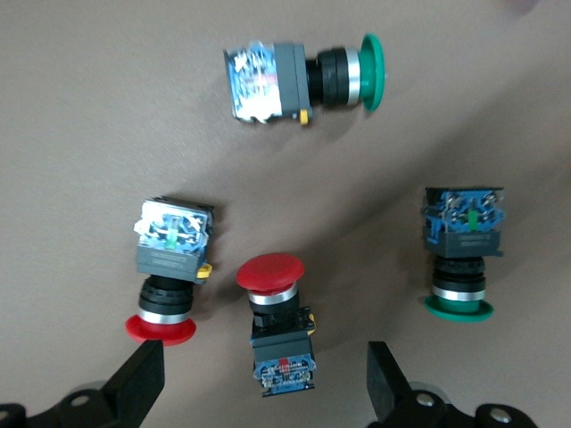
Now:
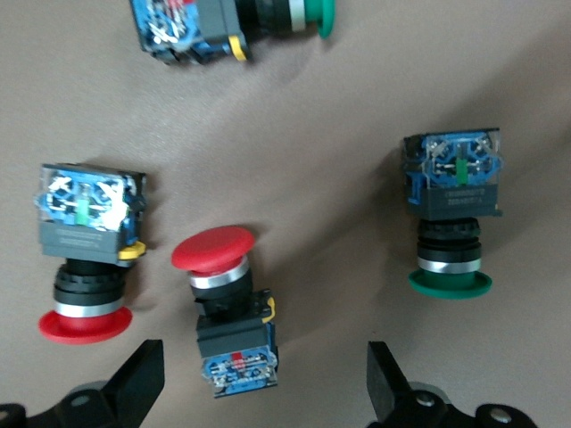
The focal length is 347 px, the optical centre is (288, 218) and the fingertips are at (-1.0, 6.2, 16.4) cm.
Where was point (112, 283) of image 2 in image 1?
[187, 296]
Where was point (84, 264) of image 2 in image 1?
[166, 280]
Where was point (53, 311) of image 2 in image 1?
[137, 316]
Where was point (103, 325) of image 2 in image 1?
[176, 332]
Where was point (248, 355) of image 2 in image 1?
[293, 361]
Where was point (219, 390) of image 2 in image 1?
[265, 390]
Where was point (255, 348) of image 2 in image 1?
[299, 355]
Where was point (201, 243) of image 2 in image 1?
[261, 268]
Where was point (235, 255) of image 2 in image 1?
[289, 280]
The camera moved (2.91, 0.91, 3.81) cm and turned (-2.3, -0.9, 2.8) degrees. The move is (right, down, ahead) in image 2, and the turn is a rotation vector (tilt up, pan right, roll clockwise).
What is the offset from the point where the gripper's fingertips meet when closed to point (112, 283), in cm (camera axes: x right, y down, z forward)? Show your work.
Match in image 1: (187, 296)
Lens distortion: small
Corrected for the turn = (187, 296) rotated by (2.3, 0.9, -2.8) degrees = (197, 286)
Shift in x = 197 − 112 = 85 px
Pixels from centre = 197 − 288 = -91 px
Depth = (focal length × move right − pixels from centre × move ahead) / shift = (347 × 2.91 − (-91) × 3.81) / 85 = (1009.77 − (-346.71)) / 85 = 1356.48 / 85 = 16.0 cm
Right of the camera = (x − centre x) × depth / focal length = (112 − 288) × 16.0 / 347 = -8.1 cm
Down from the camera = (y − centre y) × depth / focal length = (283 − 218) × 16.0 / 347 = 3.0 cm
From the fingertips = (right, down, depth) − fingertips = (-8.1, 3.0, 16.0) − (-1.0, 6.2, 16.4) = (-7.1, -3.2, -0.4) cm
Between the fingers? no
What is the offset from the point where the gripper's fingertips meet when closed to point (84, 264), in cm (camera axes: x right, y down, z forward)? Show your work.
Match in image 1: (166, 280)
Lens distortion: small
Corrected for the turn = (166, 280) rotated by (2.3, 0.9, -2.8) degrees = (176, 271)
Shift in x = 176 − 84 = 92 px
Pixels from centre = 176 − 288 = -112 px
Depth = (focal length × move right − pixels from centre × move ahead) / shift = (347 × 2.91 − (-112) × 3.81) / 92 = (1009.77 − (-426.72)) / 92 = 1436.49 / 92 = 15.6 cm
Right of the camera = (x − centre x) × depth / focal length = (84 − 288) × 15.6 / 347 = -9.2 cm
Down from the camera = (y − centre y) × depth / focal length = (264 − 218) × 15.6 / 347 = 2.1 cm
From the fingertips = (right, down, depth) − fingertips = (-9.2, 2.1, 15.6) − (-1.0, 6.2, 16.4) = (-8.2, -4.1, -0.8) cm
Between the fingers? no
